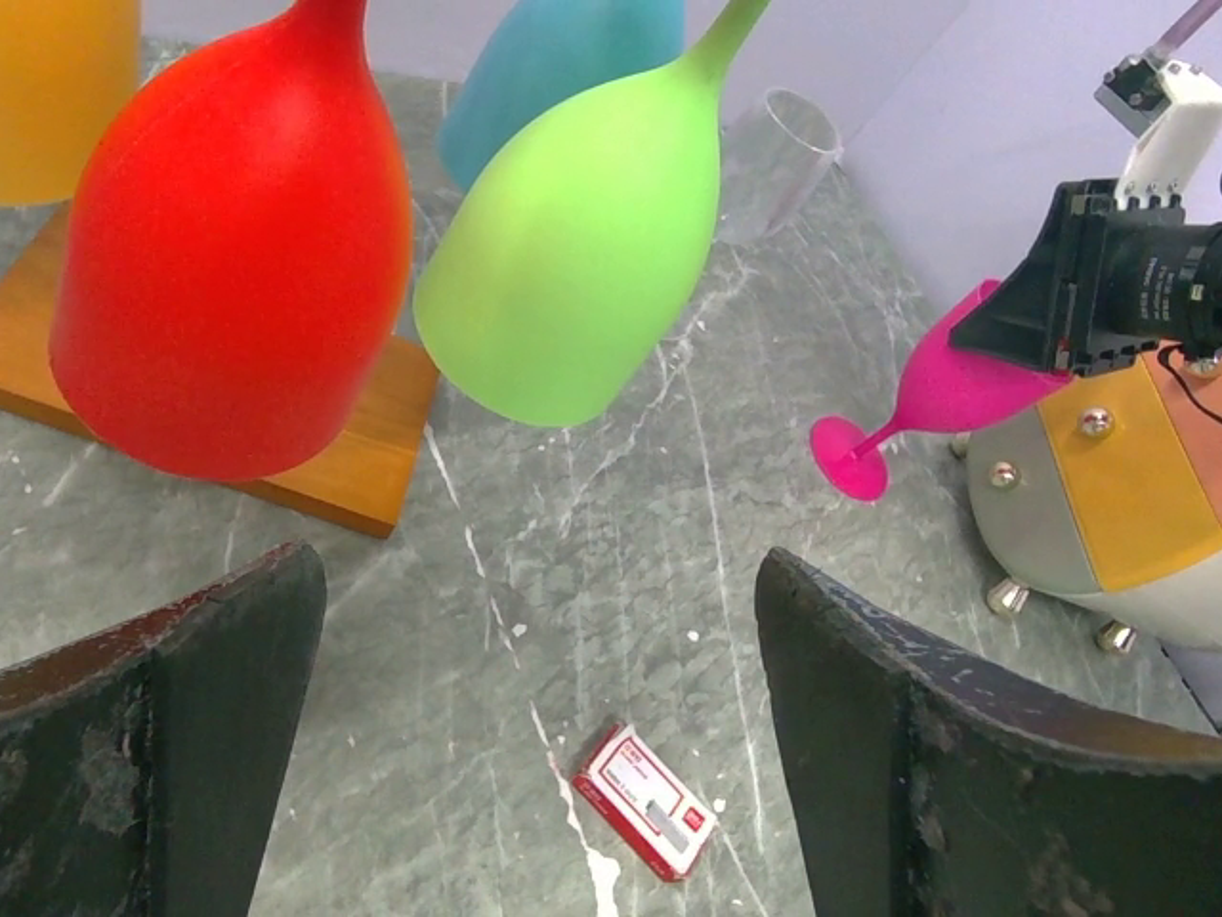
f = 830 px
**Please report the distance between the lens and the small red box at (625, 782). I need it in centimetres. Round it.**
40 centimetres.

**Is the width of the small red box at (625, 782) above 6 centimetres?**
No.

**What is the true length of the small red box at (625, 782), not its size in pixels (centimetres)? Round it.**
7 centimetres.

